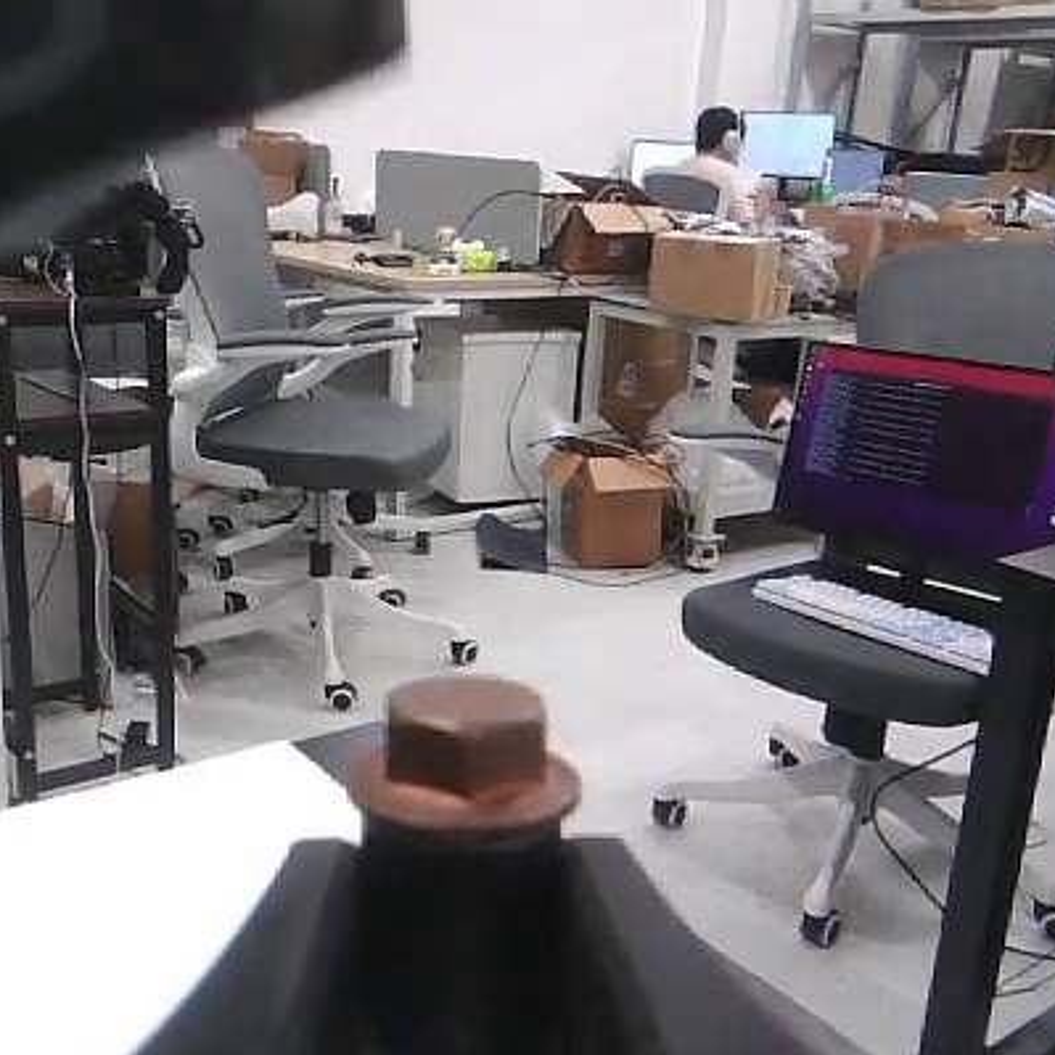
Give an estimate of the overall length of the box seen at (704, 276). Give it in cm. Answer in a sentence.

Judging from the image, the box seen at (704, 276) is about 30.8 cm long.

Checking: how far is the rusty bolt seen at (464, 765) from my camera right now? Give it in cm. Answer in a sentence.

Seen from the camera, the rusty bolt seen at (464, 765) lies at a depth of 10.7 cm.

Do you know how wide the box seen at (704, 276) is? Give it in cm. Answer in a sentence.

The width across the box seen at (704, 276) works out to 19.2 cm.

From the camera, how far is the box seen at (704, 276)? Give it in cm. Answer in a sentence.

The range from the camera to the box seen at (704, 276) is 314.9 cm.

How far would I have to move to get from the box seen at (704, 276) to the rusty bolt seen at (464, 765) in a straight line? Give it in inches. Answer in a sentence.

Taking depth into account, the box seen at (704, 276) and the rusty bolt seen at (464, 765) are 125.5 in apart.

